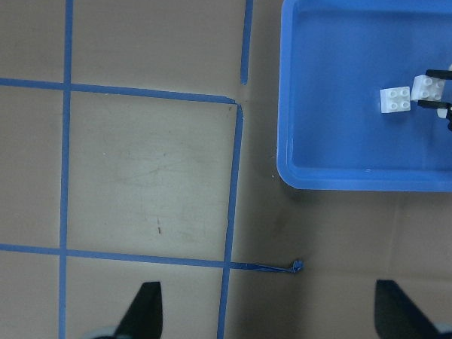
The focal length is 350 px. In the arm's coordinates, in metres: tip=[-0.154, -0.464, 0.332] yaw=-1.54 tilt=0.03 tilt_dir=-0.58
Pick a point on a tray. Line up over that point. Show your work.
Tray: pixel (357, 39)
Going straight down, the gripper lands at: (249, 179)
Gap right in the image ≈ 0.150 m
Gap up in the image ≈ 0.189 m
Image right, in the arm's axes = (cos(yaw), sin(yaw)) = (cos(-1.54), sin(-1.54)) = (0.031, -1.000)
Image up, in the arm's axes = (-sin(yaw), cos(yaw)) = (1.000, 0.031)
Move = gap right * image right + gap up * image up = 0.150 * (0.031, -1.000) + 0.189 * (1.000, 0.031) = (0.194, -0.144) m
Goal = tip + move = (-0.154, -0.464) + (0.194, -0.144) = (0.040, -0.608) m
Length of the move = sqrt(0.194^2 + (-0.144)^2) = 0.242 m
Lined up before moving (within 0.02 m)? 0.242 >= 0.02, so no
